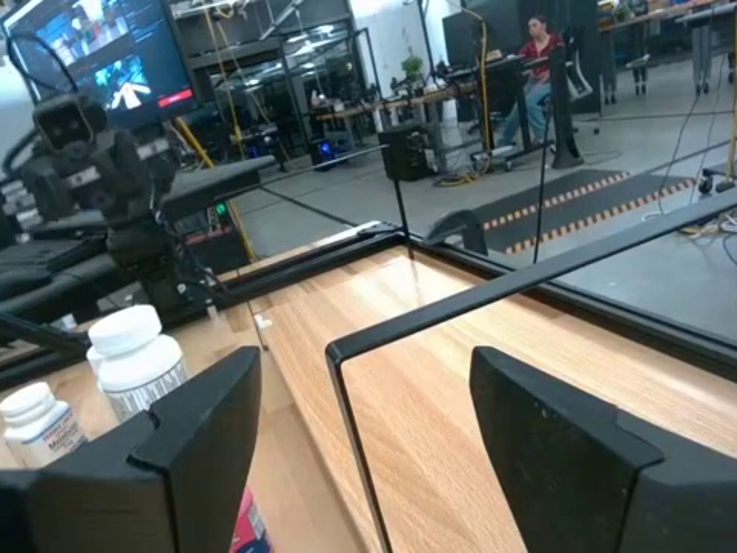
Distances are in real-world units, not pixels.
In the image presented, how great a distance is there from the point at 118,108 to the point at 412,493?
1.11 m

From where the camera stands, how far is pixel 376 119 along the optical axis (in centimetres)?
456.5

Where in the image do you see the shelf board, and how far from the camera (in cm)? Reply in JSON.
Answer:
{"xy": [452, 361], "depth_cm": 38.7}

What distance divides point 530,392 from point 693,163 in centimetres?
393.3

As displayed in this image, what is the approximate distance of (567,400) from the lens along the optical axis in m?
0.08

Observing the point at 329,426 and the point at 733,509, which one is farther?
the point at 329,426

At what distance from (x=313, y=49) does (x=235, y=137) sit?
40.56 inches

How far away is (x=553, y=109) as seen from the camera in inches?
147.60

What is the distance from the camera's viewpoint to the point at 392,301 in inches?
20.15

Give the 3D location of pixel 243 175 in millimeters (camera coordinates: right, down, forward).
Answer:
(-301, -240, 1165)

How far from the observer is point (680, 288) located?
2.13 metres

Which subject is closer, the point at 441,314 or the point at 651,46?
the point at 441,314

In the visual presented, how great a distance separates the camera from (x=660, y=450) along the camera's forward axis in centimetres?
6.5

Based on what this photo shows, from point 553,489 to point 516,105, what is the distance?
4.23 meters

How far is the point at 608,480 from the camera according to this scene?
66mm

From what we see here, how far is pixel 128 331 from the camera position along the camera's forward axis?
30.9 centimetres

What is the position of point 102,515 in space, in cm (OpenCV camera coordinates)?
(-2.4, 2.1, 4.2)

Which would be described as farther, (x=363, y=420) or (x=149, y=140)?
(x=149, y=140)
